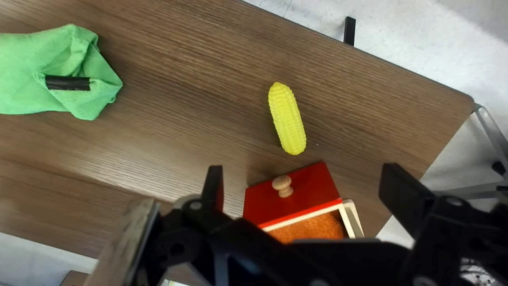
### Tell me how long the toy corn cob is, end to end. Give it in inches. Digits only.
3.5

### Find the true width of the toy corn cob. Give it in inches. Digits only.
1.2

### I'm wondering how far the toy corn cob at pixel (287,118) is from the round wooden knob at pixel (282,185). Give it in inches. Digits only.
3.4

